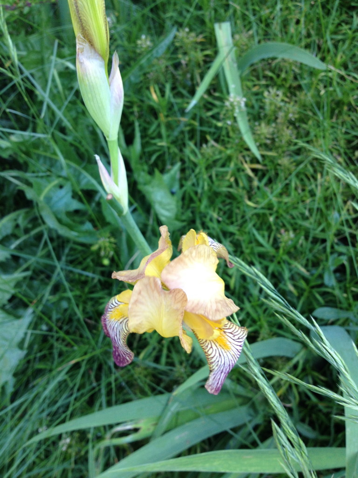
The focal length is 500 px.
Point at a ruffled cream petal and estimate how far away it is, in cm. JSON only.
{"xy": [199, 282], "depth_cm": 22.8}
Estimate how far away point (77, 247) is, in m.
0.414
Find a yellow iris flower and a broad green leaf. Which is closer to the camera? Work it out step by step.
Yellow iris flower: pixel (179, 304), depth: about 21.7 cm
Broad green leaf: pixel (147, 410), depth: about 33.1 cm
Comparison: 21.7 < 33.1
Answer: yellow iris flower
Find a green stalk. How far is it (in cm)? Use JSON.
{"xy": [119, 208], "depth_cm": 25.1}
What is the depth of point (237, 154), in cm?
41.2
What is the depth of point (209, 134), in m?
0.433
